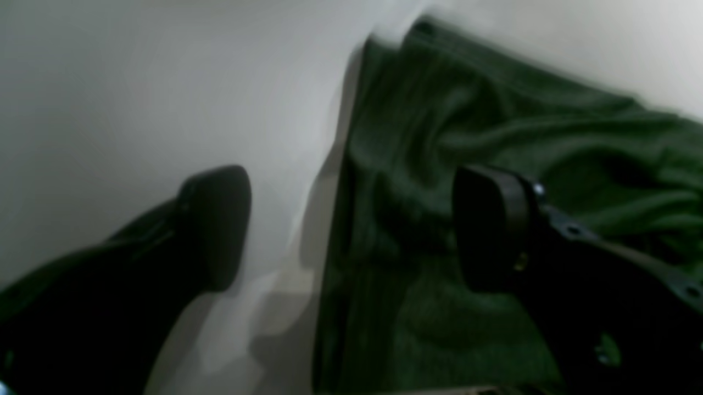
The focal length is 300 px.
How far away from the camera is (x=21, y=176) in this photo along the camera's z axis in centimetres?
9.4

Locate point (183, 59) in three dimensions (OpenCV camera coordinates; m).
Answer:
(-0.065, -0.053, 0.111)

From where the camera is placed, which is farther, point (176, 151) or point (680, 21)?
point (680, 21)

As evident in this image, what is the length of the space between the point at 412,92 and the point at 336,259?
0.246 ft

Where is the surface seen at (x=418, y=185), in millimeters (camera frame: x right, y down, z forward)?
(24, -6, 118)

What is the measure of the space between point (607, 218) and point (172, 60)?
0.209 m

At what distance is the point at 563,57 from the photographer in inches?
7.13

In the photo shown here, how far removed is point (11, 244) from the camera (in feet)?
0.302

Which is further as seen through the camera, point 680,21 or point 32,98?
point 680,21

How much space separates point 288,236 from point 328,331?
0.041m

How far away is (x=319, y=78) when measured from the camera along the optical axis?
12.8 centimetres

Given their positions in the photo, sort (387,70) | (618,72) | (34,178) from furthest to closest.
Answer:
(618,72), (387,70), (34,178)

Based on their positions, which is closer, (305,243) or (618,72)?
(305,243)

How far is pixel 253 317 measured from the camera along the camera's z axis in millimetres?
117

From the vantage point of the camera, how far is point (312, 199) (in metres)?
0.127

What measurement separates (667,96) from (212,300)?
0.327 m

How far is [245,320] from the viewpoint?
116mm

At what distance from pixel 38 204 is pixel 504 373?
0.180 meters

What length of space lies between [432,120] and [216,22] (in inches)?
3.70

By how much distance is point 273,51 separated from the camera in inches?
4.81

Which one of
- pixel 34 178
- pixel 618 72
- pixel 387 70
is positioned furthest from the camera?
pixel 618 72

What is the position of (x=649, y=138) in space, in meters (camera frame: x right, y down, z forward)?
(0.161, -0.034, 0.162)

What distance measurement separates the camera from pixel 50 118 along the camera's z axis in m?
0.097
